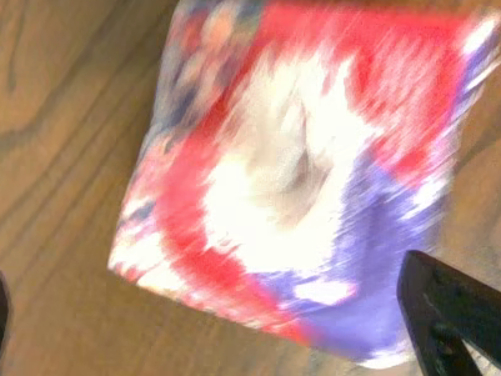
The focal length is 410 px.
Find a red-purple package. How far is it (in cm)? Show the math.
Pixel: (286, 196)
Endpoints: (249, 325), (345, 4)
Span in the image = √((345 - 249)² + (325 - 4)²) = 335 px
Real span ≈ 13.0 cm
Depth = focal length × real span / span in the image = 410 × 13.0 / 335 = 15.9 cm
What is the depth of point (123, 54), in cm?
24.1
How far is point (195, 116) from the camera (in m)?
0.170
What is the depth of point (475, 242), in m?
0.184
